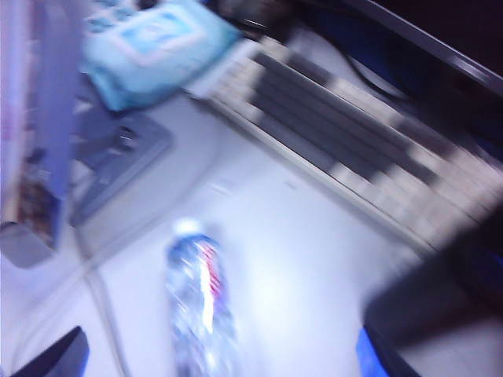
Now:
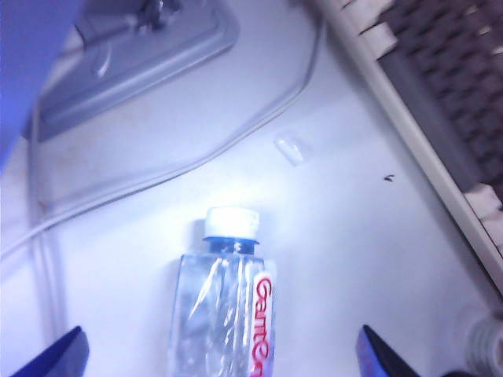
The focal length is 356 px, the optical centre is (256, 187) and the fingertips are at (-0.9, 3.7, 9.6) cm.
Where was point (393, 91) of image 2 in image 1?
[269, 136]
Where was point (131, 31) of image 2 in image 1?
[115, 156]
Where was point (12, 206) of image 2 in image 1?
[71, 261]
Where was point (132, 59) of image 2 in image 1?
[119, 169]
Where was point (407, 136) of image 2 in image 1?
[289, 157]
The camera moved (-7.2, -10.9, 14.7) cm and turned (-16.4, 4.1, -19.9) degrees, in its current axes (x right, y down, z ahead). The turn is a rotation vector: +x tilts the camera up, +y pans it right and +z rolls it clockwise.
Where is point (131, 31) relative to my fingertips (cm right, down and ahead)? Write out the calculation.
Same point in image 1: (115, 156)
Lens distortion: small
Without the rotation = (115, 156) rotated by (16.4, -4.1, 19.9) degrees = (111, -12)
Parallax in y = -12 - 31 = -43 px
Pixels from centre = -12 - 187 = -199 px
Depth = (focal length * move down - pixels from centre * move ahead) / parallax = (356 * (-10.9) - (-199) * 14.7) / (-43) = (-3880.4 - (-2925.3)) / (-43) = -955.1 / (-43) = 22.2 cm
Right of the camera: about -7.6 cm
Down from the camera: about -9.6 cm
Offset = (right, down, depth) - fingertips = (-7.6, -9.6, 22.2) - (-0.9, 3.7, 9.6) = (-6.7, -13.3, 12.6) cm
Between the fingers? no
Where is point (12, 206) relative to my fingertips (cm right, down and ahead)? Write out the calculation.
Same point in image 1: (71, 261)
Lens distortion: small
Without the rotation = (71, 261) rotated by (16.4, -4.1, 19.9) degrees = (39, 86)
Parallax in y = 86 - 206 = -120 px
Pixels from centre = 86 - 187 = -101 px
Depth = (focal length * move down - pixels from centre * move ahead) / parallax = (356 * (-10.9) - (-101) * 14.7) / (-120) = (-3880.4 - (-1484.7)) / (-120) = -2395.7 / (-120) = 20.0 cm
Right of the camera = (x - centre x) * depth / focal length = (12 - 256) * 20.0 / 356 = -13.7 cm
Down from the camera = (y - centre y) * depth / focal length = (206 - 187) * 20.0 / 356 = 1.1 cm
Offset = (right, down, depth) - fingertips = (-13.7, 1.1, 20.0) - (-0.9, 3.7, 9.6) = (-12.8, -2.6, 10.4) cm
Between the fingers? no
